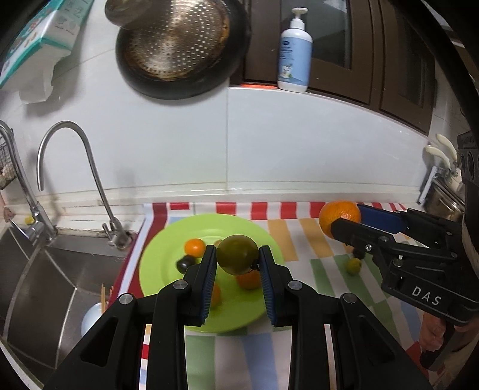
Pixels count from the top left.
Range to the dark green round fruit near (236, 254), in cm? That's 10.9 cm.
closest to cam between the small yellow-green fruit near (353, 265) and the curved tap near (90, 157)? The curved tap is closest.
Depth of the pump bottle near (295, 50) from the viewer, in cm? The depth is 22.6 cm.
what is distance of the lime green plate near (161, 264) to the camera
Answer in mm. It's about 254 mm away.
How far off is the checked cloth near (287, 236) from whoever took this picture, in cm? I'd estimate 32.9 cm.
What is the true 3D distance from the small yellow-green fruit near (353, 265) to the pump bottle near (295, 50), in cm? ~37.5 cm
